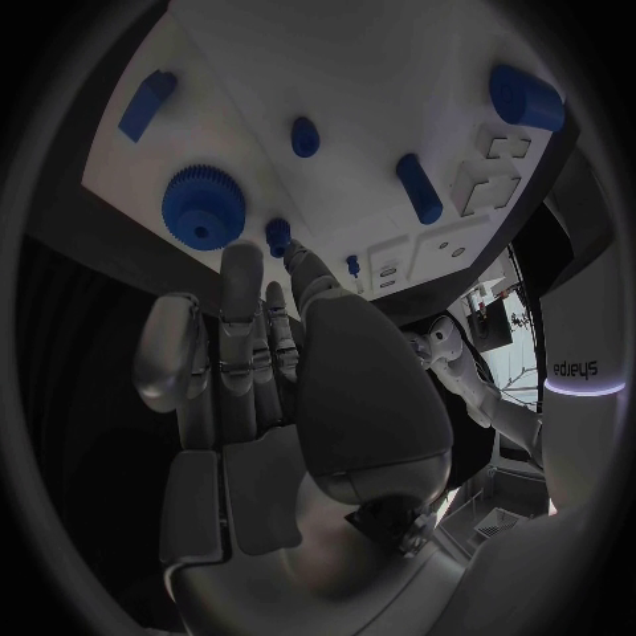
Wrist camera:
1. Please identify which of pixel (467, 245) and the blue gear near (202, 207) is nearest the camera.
The blue gear near (202, 207)
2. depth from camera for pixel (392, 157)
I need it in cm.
Around 9.0cm
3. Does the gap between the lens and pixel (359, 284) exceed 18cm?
Yes
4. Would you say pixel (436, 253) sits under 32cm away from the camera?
Yes
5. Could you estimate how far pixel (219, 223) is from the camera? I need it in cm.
Around 10.3cm
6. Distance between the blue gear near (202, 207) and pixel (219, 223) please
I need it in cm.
Around 1.5cm
